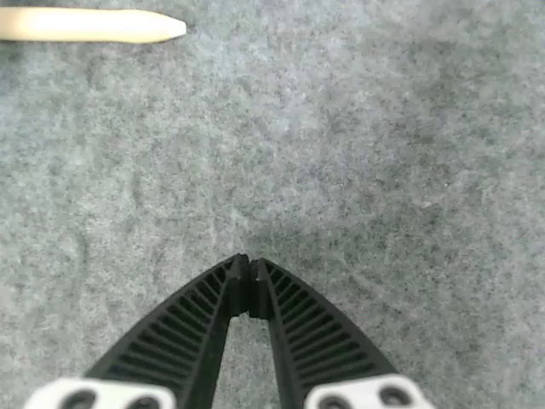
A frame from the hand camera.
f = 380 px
foreground pick, the surface at (127,372) vs the surface at (438,277) - the surface at (127,372)
the surface at (319,83) depth from viewpoint - 141mm
the surface at (394,50) camera depth - 143mm
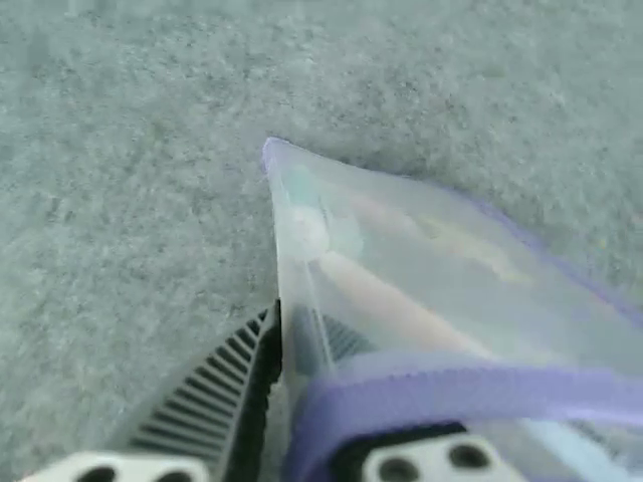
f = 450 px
foreground pick, the surface at (19,116) vs the surface at (416,164) - the surface at (19,116)
the surface at (550,99) depth from viewpoint - 319mm
the surface at (228,17) camera depth - 261mm
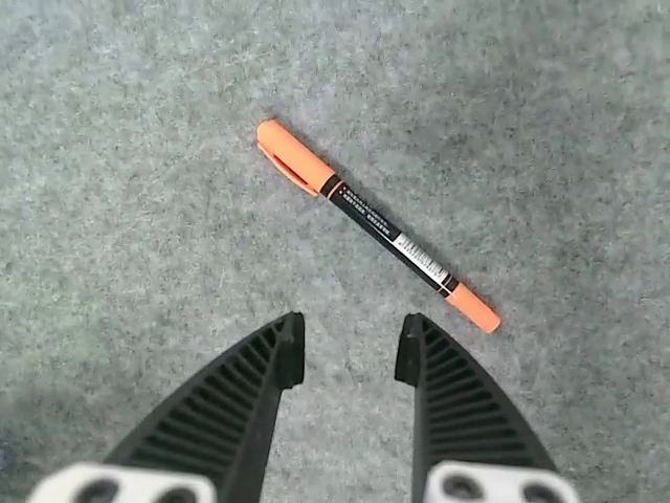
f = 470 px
the surface at (482,66) depth from viewpoint - 223mm
the surface at (245,240) camera depth - 232mm
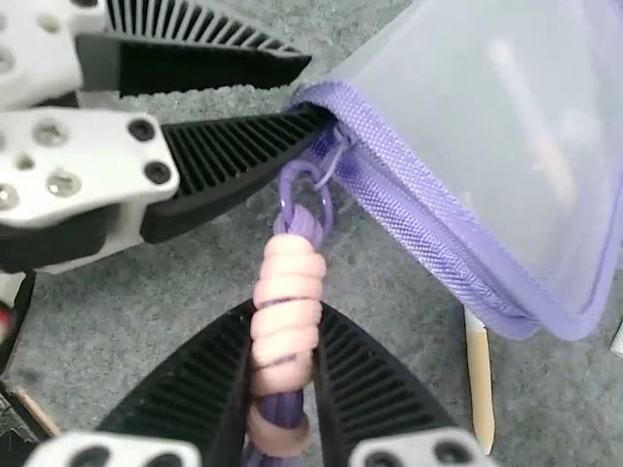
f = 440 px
the surface at (585,161) depth from viewpoint - 254mm
the surface at (104,145) camera depth - 92mm
